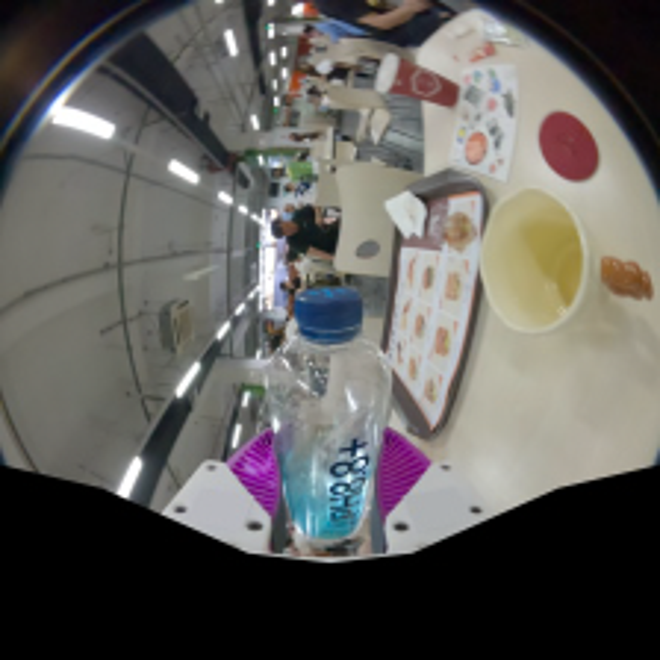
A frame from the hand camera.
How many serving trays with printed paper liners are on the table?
There is one such tray.
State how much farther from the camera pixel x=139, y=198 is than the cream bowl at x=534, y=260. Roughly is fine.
260 cm
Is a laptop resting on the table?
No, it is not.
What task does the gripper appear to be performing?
The gripper appears to be grasping a plastic bottle in order to move it at a table.
